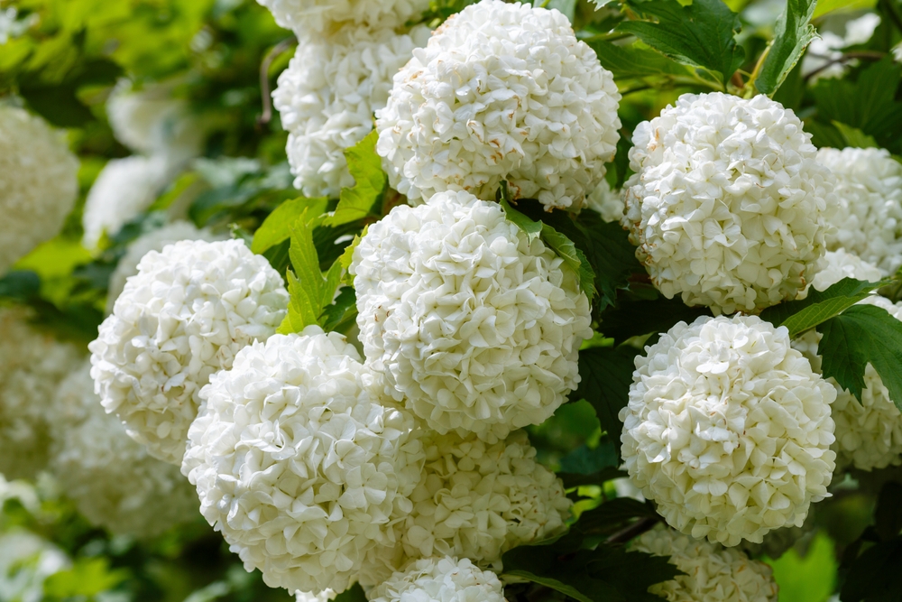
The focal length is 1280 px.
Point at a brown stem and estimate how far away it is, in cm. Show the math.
Position in the image: (266, 78)
Opposite edges: (259, 125), (282, 40)
Span in the image = sqrt((282 - 259)^2 + (125 - 40)^2) = 88 px
True span ≈ 3.3 cm
Distance from the camera = focal length * true span / span in the image = 1280 * 3.3 / 88 = 48.0 cm
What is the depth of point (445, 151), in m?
0.358
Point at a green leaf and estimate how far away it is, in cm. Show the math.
Position in the image: (819, 305)
Opposite edges: (768, 321), (889, 280)
Span in the image = sqrt((889 - 768)^2 + (321 - 280)^2) = 128 px
True span ≈ 3.6 cm
Distance from the camera = focal length * true span / span in the image = 1280 * 3.6 / 128 = 36.0 cm
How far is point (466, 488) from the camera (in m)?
0.373
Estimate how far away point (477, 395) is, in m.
0.346
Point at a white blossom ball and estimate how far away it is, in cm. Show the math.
Position in the image: (301, 459)
Opposite edges: (280, 335), (325, 588)
Span in the image = sqrt((325 - 280)^2 + (588 - 335)^2) = 257 px
True span ≈ 7.1 cm
Distance from the camera = focal length * true span / span in the image = 1280 * 7.1 / 257 = 35.4 cm
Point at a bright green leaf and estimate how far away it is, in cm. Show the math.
Position in the image: (363, 183)
Opposite edges: (347, 223), (376, 132)
Span in the image = sqrt((376 - 347)^2 + (223 - 132)^2) = 96 px
True span ≈ 3.0 cm
Distance from the camera = focal length * true span / span in the image = 1280 * 3.0 / 96 = 40.0 cm
